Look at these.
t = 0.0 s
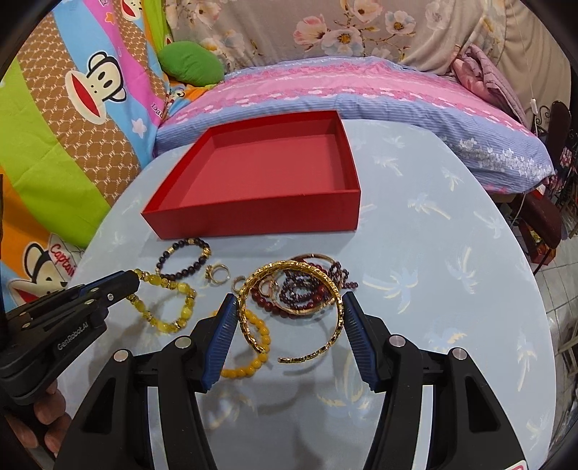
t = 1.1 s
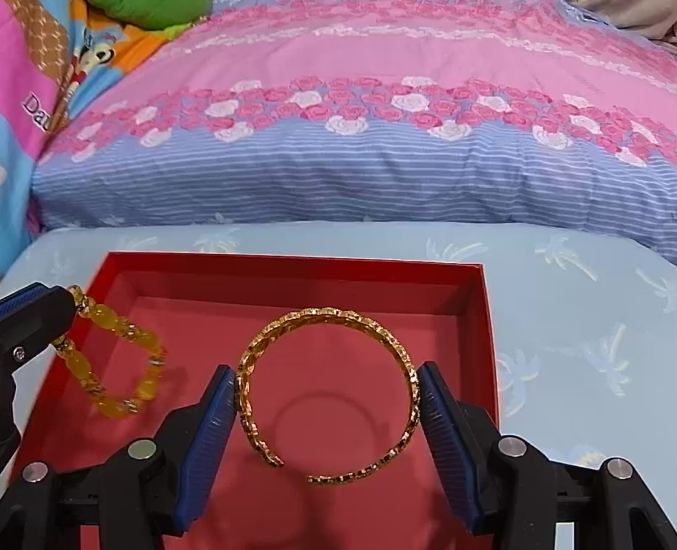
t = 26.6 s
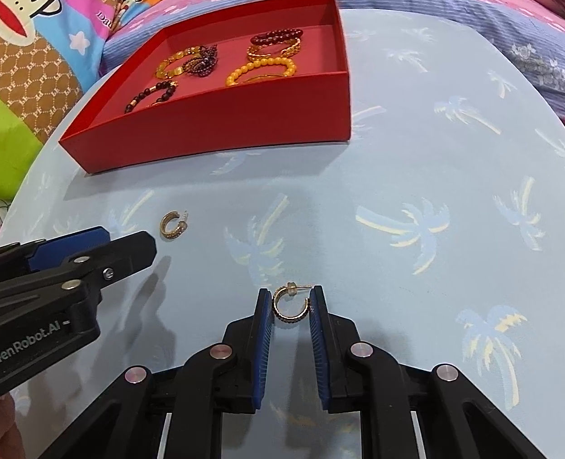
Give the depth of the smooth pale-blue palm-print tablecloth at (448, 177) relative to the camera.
Depth: 14.5 cm.
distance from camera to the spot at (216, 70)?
Roughly 26.4 cm.
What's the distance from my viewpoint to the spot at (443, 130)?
About 16.3 cm.
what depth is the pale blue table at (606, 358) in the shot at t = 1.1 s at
Roughly 20.2 cm from the viewpoint.
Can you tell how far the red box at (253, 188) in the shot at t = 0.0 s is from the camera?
The depth is 29.1 cm.
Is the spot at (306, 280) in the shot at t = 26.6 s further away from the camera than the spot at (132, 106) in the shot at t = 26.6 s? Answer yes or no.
No.
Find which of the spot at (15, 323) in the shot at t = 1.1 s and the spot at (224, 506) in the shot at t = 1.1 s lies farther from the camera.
That's the spot at (224, 506) in the shot at t = 1.1 s.
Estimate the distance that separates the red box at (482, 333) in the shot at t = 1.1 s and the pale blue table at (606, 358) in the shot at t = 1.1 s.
About 10.6 cm, straight-line.
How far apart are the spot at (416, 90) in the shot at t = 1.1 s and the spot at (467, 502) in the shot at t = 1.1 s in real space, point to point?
It's about 38.9 cm.
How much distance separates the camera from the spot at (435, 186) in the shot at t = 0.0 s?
24.5 cm, roughly.
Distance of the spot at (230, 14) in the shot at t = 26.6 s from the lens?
Estimated at 28.1 cm.
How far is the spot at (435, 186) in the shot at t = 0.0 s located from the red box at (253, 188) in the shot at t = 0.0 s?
Roughly 24.5 cm in a straight line.
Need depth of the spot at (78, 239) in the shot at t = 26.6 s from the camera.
13.5 cm.
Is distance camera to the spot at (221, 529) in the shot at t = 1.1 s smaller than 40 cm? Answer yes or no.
Yes.
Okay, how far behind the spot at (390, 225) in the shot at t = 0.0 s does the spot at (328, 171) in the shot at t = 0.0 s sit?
by 7.2 cm
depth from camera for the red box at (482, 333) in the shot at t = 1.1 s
18.3 cm.
